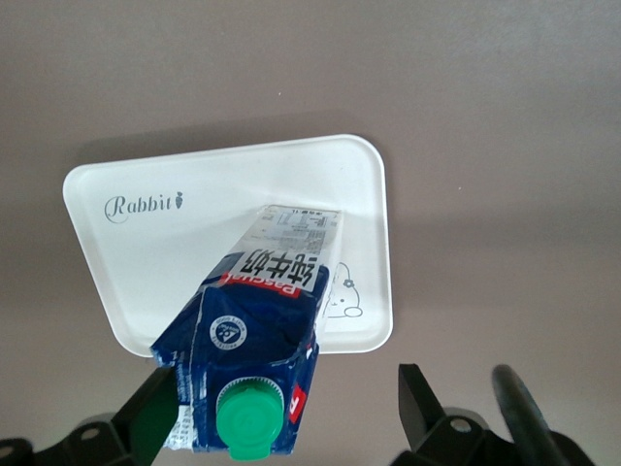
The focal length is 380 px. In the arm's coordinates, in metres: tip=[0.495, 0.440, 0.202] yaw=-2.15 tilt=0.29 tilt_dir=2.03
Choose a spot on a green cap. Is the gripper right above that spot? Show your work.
Green cap: pixel (250, 407)
Where the gripper would land: (288, 371)
Gap right in the picture: about -0.007 m
Gap up in the picture: about 0.010 m (measured in the arm's xy plane; from this camera angle, the point appears below the landing spot)
Picture right, in the arm's axes = (cos(yaw), sin(yaw)) = (cos(-2.15), sin(-2.15)) = (-0.547, -0.837)
Picture up, in the arm's axes = (-sin(yaw), cos(yaw)) = (0.837, -0.547)
Move = gap right * picture right + gap up * picture up = -0.007 * (-0.547, -0.837) + 0.010 * (0.837, -0.547) = (0.012, 0.000) m
Goal = tip + move = (0.495, 0.440) + (0.012, 0.000) = (0.507, 0.440) m
Distance to move = sqrt(0.012^2 + 0.000^2) = 0.012 m
Lined up (within 0.02 m)? 0.012 < 0.02, so yes
